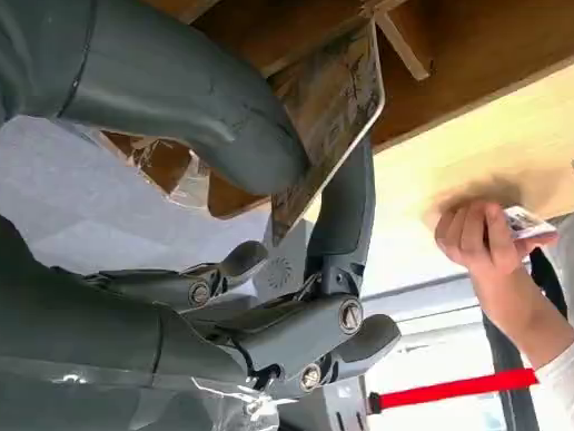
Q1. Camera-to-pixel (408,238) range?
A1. 0.583 metres

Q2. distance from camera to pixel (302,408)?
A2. 1.190 metres

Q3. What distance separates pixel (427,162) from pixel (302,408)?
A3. 0.938 metres

